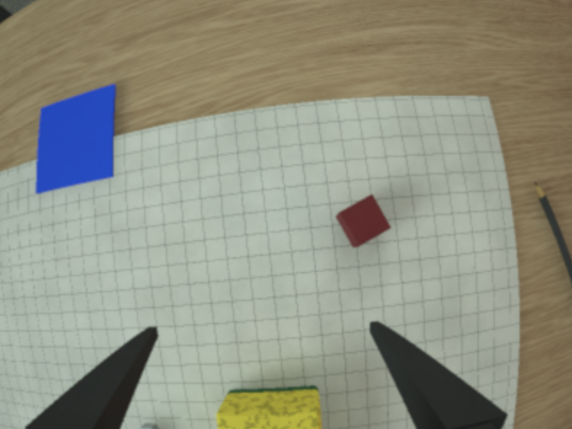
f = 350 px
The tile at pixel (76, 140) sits 0.236 metres from the camera.
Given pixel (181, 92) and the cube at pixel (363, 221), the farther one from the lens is pixel (181, 92).
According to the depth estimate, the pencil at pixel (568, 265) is 0.209 metres from the camera.
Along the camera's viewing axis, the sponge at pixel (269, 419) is 0.172 metres out.
